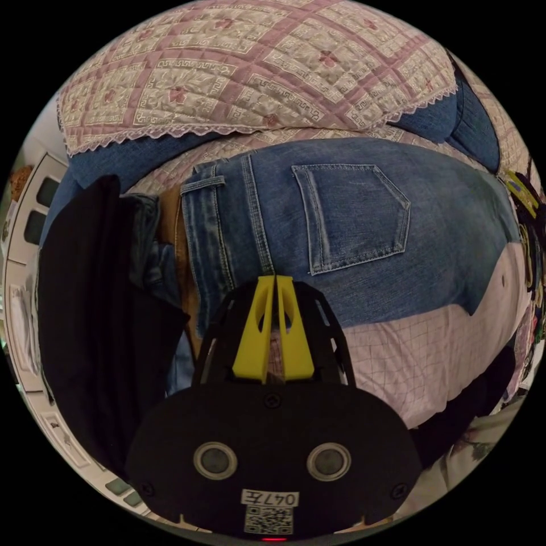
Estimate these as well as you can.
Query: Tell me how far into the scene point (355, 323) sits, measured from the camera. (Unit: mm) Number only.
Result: 221
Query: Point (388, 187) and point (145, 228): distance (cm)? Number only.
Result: 46
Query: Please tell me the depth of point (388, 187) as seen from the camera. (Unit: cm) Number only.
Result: 24
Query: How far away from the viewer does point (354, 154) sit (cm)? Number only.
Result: 26
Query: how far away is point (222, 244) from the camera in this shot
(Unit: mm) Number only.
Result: 262
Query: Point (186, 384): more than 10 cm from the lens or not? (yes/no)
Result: Yes
